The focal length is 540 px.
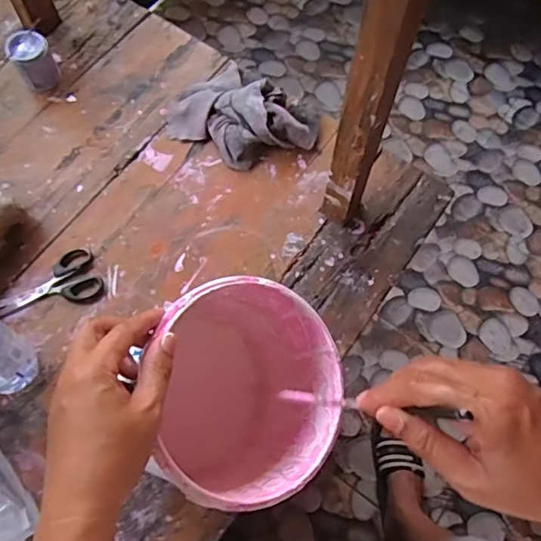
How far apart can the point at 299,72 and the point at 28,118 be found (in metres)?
1.15

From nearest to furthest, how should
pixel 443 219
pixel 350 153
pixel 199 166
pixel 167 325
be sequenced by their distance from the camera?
1. pixel 167 325
2. pixel 350 153
3. pixel 199 166
4. pixel 443 219

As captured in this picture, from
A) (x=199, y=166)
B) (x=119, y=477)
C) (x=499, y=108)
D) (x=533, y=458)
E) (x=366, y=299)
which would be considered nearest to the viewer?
(x=533, y=458)

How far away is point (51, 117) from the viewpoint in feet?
2.56

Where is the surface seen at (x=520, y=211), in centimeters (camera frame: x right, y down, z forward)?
(72.8, -17.0, 156.2)

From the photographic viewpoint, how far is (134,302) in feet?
2.22

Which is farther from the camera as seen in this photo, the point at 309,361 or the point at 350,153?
the point at 350,153

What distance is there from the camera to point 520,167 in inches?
63.88

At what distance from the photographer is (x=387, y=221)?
0.73 metres

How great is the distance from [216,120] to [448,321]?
933mm

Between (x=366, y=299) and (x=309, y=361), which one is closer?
(x=309, y=361)

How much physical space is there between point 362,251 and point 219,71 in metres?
0.36

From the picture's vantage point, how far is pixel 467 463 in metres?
0.31

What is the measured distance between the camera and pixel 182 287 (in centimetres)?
68.7

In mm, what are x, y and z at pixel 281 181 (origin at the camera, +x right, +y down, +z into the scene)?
(15, -124, 752)

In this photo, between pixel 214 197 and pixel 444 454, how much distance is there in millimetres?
508

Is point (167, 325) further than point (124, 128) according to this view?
No

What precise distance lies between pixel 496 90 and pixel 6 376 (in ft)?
5.50

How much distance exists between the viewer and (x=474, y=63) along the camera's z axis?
69.54 inches

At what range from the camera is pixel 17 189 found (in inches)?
28.99

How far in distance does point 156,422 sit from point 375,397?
14.4cm

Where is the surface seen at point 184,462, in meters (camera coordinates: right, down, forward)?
(-0.090, 0.201, 0.562)

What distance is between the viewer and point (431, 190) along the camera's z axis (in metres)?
0.74
